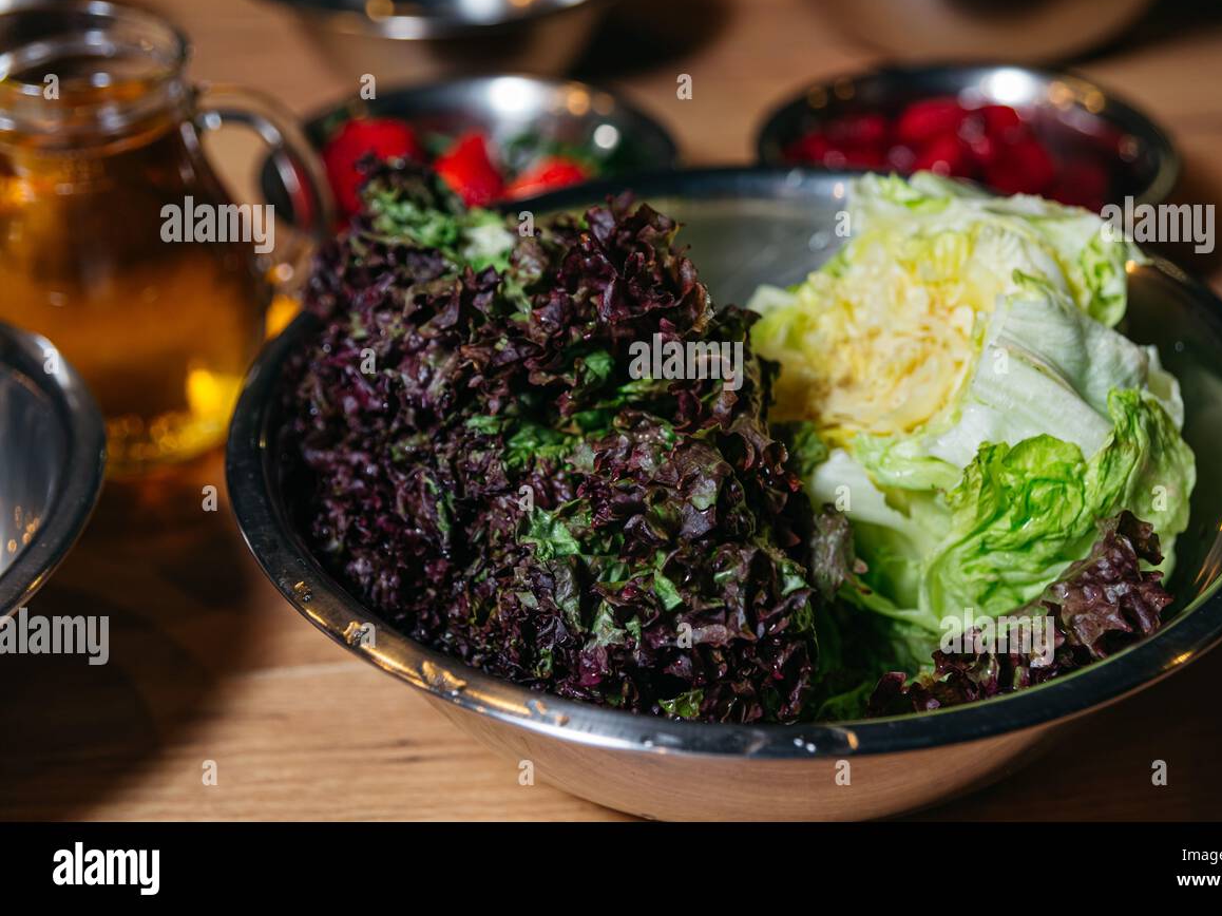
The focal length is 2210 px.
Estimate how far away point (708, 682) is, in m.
0.61
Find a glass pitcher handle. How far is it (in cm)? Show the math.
Pixel: (288, 170)
Edge pixels: (233, 84), (302, 288)
Size in pixels = √((302 − 233)² + (288 − 84)²) = 215 px
Physical size ≈ 8.1 cm
Distance from the camera = focal length × physical size ÷ size in pixels = 2210 × 8.1 ÷ 215 = 83.3 cm
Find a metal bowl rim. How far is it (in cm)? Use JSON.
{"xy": [803, 736], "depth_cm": 57.0}
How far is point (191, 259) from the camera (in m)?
0.76
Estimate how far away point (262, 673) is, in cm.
72.2
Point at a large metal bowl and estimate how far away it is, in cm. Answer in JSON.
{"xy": [813, 755], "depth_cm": 56.6}
